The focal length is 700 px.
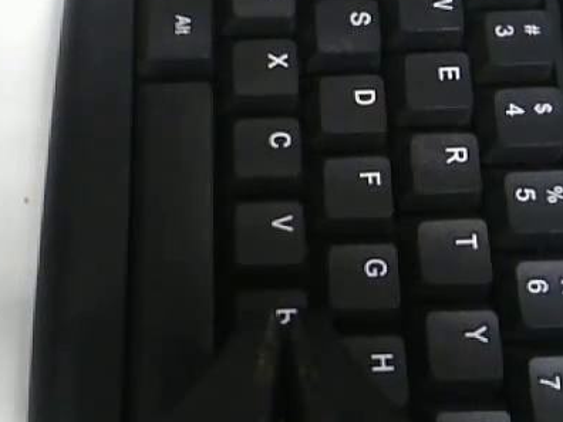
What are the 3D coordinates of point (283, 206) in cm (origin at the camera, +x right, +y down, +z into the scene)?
(0.0, -0.1, 14.7)

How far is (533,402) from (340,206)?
53 mm

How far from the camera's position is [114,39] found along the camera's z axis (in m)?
0.161

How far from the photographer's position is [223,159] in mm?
151

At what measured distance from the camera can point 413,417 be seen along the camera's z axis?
13.7 cm

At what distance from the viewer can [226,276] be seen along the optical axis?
0.476 feet

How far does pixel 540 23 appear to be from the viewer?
0.157 meters

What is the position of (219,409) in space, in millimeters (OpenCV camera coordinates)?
(-7, 23, 81)

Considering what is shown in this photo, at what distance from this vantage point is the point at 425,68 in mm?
155

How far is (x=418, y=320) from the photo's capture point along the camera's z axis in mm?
142

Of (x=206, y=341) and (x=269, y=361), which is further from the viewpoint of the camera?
(x=206, y=341)

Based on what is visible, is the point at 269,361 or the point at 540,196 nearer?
the point at 269,361

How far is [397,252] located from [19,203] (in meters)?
0.090

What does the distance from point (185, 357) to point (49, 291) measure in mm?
34

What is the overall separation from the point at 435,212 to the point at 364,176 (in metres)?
0.017

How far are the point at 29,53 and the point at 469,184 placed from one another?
0.112m

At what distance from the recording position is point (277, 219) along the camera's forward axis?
146mm

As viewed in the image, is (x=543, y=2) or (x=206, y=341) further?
(x=543, y=2)

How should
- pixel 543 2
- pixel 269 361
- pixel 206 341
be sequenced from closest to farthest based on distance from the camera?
pixel 269 361 < pixel 206 341 < pixel 543 2

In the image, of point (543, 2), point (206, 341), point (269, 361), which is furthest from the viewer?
point (543, 2)

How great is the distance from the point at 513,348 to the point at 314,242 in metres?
0.045

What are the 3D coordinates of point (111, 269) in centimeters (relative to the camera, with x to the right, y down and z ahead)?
(-3.6, 1.2, 14.7)

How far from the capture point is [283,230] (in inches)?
5.73
